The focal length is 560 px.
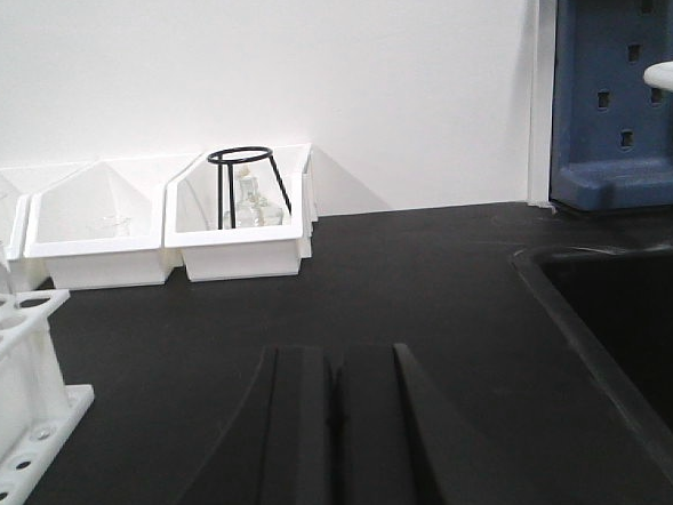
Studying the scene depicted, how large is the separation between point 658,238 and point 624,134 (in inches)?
7.42

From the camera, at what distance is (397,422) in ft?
0.299

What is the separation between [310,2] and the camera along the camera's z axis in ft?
2.478

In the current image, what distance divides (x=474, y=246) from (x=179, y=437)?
425mm

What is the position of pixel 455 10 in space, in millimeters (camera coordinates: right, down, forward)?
(160, -326, 758)

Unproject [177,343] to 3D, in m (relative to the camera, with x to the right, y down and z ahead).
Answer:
(-0.151, 0.086, 0.540)

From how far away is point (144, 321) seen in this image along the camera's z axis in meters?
0.588

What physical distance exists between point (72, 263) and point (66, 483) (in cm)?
33.5

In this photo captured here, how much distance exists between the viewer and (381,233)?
2.528 ft

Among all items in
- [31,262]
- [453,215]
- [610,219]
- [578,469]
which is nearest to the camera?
[578,469]

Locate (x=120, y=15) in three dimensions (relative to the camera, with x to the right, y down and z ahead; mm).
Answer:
(-293, -323, 763)

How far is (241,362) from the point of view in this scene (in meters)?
0.498

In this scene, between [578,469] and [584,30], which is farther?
[584,30]

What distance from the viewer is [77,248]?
25.00 inches

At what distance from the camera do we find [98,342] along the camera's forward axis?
555 millimetres

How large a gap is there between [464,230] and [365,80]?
25.3cm

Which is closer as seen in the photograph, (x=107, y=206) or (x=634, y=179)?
(x=634, y=179)

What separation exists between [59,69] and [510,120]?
0.640 meters

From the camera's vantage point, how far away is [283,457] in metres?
0.080

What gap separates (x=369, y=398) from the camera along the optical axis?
0.097 meters

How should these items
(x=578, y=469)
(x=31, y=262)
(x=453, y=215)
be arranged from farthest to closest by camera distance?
(x=453, y=215) > (x=31, y=262) > (x=578, y=469)

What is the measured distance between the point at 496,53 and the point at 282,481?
2.619 ft

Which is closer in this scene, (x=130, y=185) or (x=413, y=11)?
(x=413, y=11)
